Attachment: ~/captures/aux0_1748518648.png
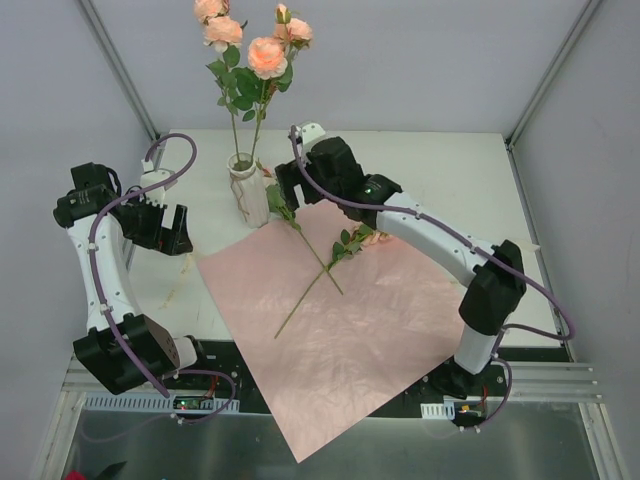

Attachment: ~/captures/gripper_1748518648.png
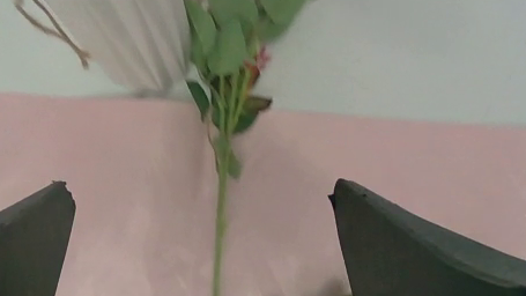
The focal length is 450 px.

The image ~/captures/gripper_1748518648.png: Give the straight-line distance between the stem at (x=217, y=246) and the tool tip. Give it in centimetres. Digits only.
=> 22.8
